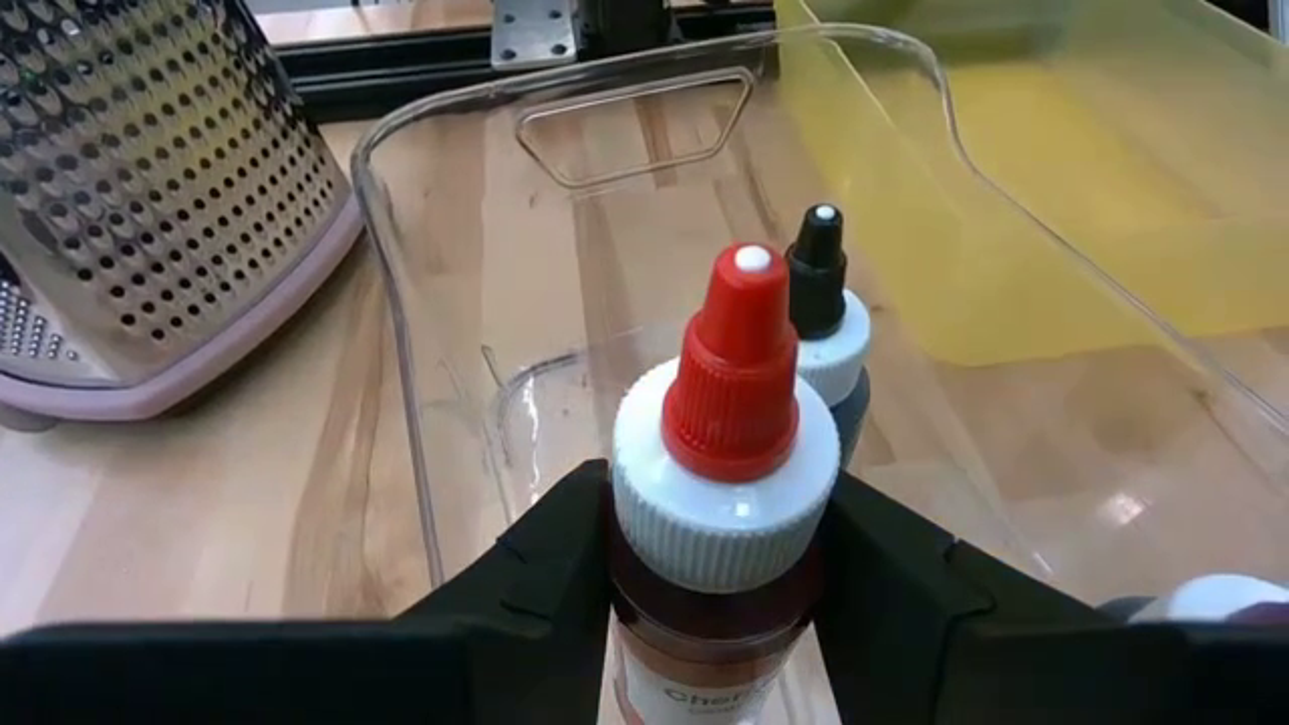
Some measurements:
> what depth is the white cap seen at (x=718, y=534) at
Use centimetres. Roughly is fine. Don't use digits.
seven centimetres
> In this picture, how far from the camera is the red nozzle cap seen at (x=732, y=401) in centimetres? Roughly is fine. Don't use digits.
seven centimetres
